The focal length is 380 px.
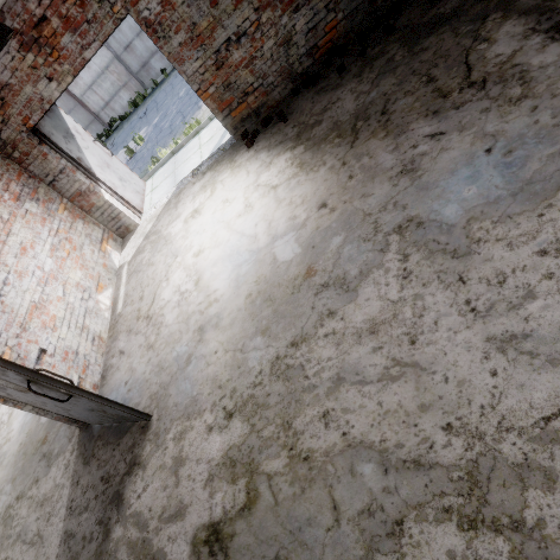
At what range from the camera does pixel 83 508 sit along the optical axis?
3.78m

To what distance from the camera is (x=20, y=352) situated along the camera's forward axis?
423cm

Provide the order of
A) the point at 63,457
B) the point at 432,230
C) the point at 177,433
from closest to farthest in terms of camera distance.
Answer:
the point at 432,230, the point at 177,433, the point at 63,457

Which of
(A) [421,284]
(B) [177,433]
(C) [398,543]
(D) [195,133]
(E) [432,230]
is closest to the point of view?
(C) [398,543]

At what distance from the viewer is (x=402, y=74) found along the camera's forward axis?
4.65 m

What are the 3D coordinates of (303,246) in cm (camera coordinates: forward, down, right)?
(403, -33, 23)

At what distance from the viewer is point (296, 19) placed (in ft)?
18.2

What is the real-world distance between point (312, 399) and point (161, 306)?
9.43 feet

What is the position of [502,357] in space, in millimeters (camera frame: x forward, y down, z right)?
(2386, 484, 1342)

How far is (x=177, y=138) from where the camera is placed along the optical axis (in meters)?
11.7

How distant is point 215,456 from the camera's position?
3.18m

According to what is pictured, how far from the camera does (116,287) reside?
246 inches

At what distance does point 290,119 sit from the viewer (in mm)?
5734

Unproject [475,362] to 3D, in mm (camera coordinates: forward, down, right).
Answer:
(2456, 531, 1218)

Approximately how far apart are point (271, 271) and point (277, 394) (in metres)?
1.42

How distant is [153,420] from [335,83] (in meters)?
4.94

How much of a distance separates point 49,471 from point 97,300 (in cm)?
250

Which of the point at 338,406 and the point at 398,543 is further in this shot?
the point at 338,406

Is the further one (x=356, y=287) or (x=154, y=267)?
(x=154, y=267)

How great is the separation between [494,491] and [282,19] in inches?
233

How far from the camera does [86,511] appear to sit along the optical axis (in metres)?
3.73

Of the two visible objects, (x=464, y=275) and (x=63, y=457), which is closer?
(x=464, y=275)

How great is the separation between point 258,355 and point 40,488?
11.7ft
